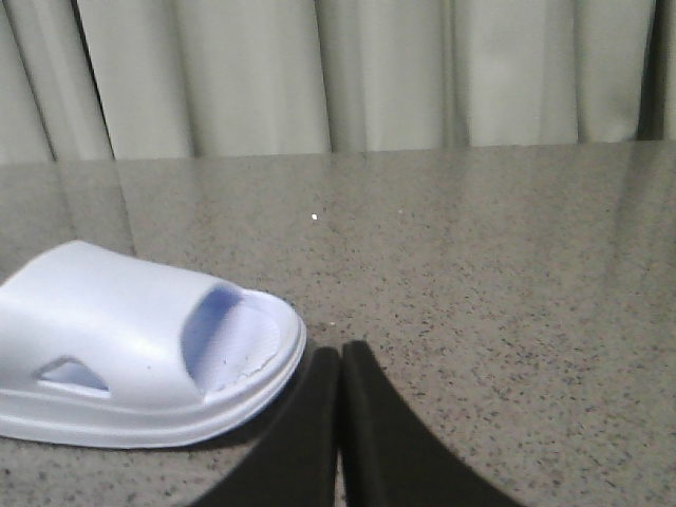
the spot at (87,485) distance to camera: 20.1 cm.
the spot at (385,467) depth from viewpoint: 6.9 cm.
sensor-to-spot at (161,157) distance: 63.4 cm.
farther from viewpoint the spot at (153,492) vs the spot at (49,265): The spot at (49,265).
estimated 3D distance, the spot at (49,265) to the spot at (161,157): 42.6 cm.
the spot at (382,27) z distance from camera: 55.8 cm.
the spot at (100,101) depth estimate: 61.2 cm.
